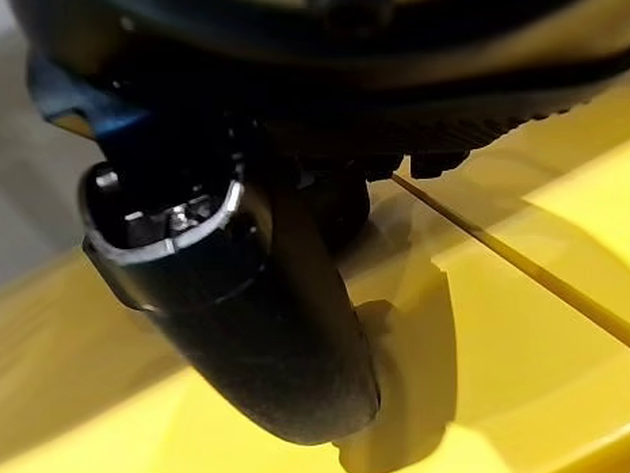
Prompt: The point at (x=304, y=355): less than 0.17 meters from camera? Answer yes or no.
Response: yes

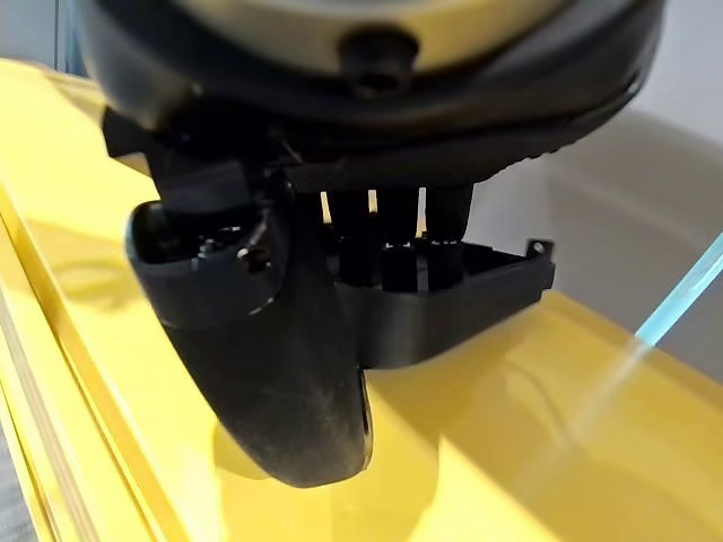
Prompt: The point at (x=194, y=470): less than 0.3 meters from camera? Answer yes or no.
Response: yes

